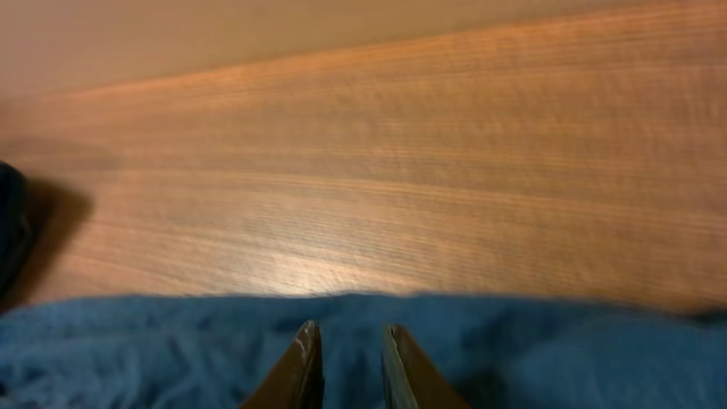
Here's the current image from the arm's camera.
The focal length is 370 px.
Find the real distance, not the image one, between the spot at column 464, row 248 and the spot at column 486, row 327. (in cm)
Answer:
roughly 3.1cm
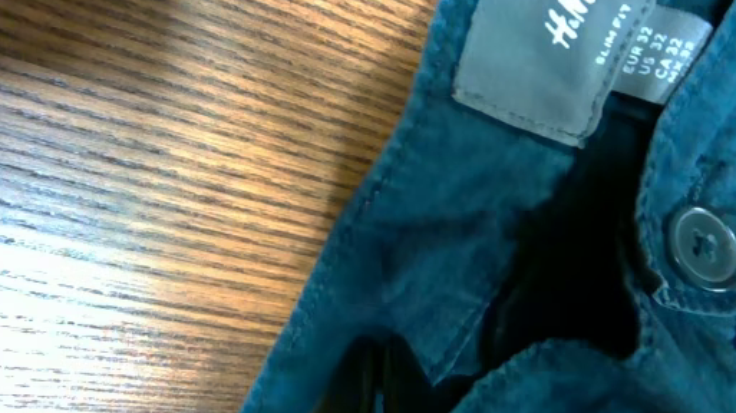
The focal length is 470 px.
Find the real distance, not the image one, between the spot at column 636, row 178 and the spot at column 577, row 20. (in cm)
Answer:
roughly 3.6cm
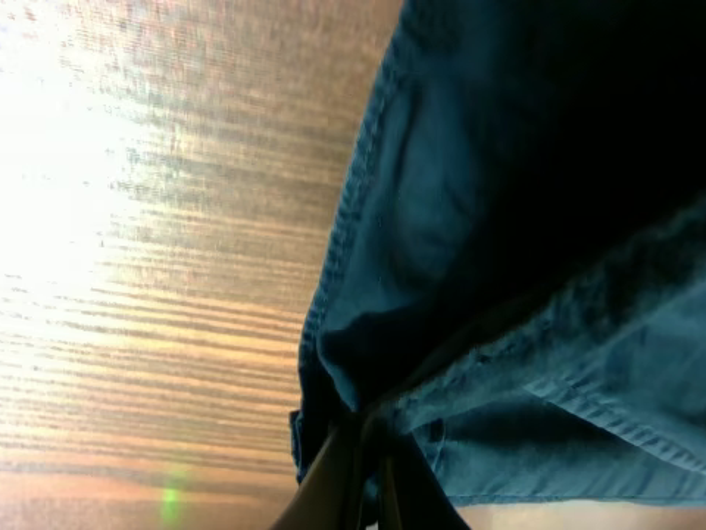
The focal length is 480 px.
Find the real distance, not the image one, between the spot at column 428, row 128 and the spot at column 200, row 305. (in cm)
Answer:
roughly 8.7cm
